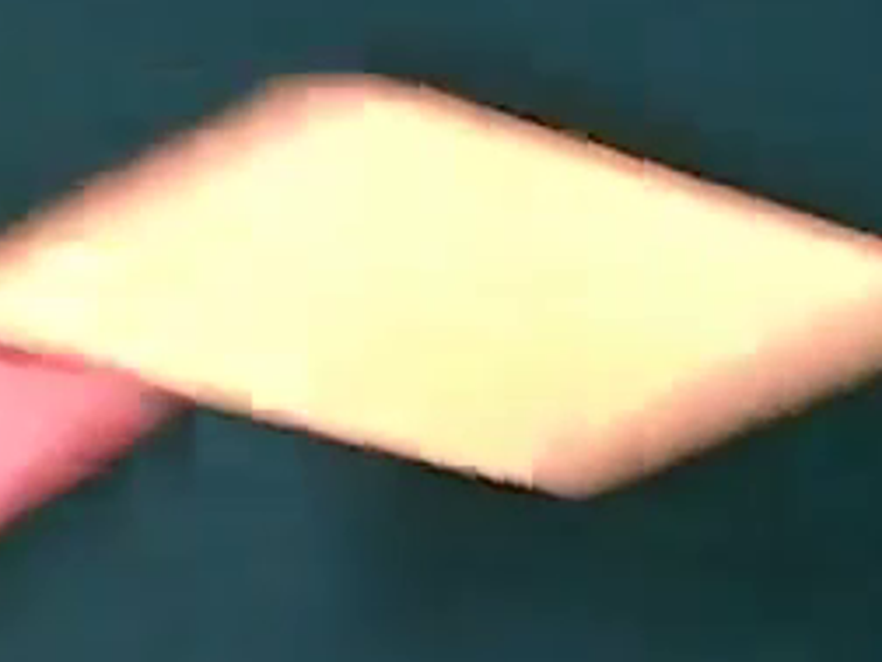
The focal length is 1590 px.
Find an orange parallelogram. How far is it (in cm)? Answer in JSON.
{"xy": [383, 264], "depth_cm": 13.0}
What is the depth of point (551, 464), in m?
0.136
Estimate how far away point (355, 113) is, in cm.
12.6
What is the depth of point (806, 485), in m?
0.137
